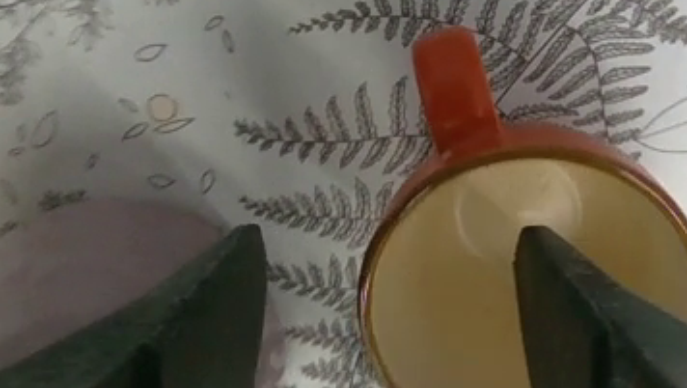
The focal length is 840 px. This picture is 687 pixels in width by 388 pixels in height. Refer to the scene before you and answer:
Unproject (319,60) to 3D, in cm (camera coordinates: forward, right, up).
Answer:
(19.9, -0.6, 3.2)

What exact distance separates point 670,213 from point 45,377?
0.106m

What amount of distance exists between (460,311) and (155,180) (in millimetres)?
96

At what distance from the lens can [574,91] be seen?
193 mm

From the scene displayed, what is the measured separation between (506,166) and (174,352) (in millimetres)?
74

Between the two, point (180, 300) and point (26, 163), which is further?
point (26, 163)

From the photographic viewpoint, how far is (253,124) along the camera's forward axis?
207 mm

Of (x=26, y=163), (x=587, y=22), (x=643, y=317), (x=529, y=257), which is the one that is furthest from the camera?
(x=26, y=163)

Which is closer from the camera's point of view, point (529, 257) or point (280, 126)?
point (529, 257)

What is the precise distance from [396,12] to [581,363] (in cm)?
11.8

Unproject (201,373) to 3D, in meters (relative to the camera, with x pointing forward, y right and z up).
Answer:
(0.101, -0.017, -0.021)

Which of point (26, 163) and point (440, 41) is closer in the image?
point (440, 41)

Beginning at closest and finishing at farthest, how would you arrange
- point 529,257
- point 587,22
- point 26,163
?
point 529,257, point 587,22, point 26,163

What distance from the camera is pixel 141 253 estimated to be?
0.192m

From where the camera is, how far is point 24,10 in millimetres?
206

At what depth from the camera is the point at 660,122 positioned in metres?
0.192

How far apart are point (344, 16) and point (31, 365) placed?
0.125 metres

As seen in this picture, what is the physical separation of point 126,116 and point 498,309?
0.357 feet

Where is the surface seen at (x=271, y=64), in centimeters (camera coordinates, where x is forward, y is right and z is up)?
(20.1, -1.7, 3.1)

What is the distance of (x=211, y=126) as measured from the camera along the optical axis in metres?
0.209

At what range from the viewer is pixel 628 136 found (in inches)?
7.66

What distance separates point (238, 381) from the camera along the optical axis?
0.398 feet

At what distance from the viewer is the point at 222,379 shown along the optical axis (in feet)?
0.367
